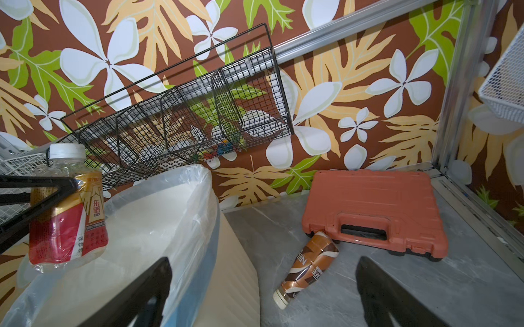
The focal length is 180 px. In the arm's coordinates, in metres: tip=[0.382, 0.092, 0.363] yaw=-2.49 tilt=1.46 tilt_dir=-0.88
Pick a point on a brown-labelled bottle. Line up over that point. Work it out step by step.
Brown-labelled bottle: at (307, 266)
Spot straight below the gripper: below the picture
Offset right in the picture ≈ -0.009 m
Offset up in the picture ≈ 0.149 m
Picture right, in the arm's axes = (cos(yaw), sin(yaw)) = (cos(-2.49), sin(-2.49)) = (-0.795, -0.606)
Picture up, in the arm's axes = (-sin(yaw), cos(yaw)) = (0.606, -0.795)
Move = offset right × picture right + offset up × picture up = -0.009 × (-0.795, -0.606) + 0.149 × (0.606, -0.795) = (0.097, -0.113) m
Target = tip + move = (0.382, 0.092) + (0.097, -0.113) = (0.479, -0.021) m
Distance to move = √(0.097² + (-0.113)²) = 0.149 m
Lined up already (within 0.02 m)? 0.149 ≥ 0.02, so no
